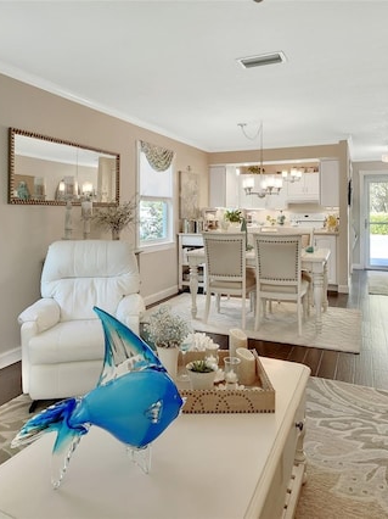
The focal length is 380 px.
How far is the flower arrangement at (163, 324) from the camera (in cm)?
161.6
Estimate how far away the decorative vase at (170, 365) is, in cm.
162.3
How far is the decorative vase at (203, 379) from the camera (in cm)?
148.9
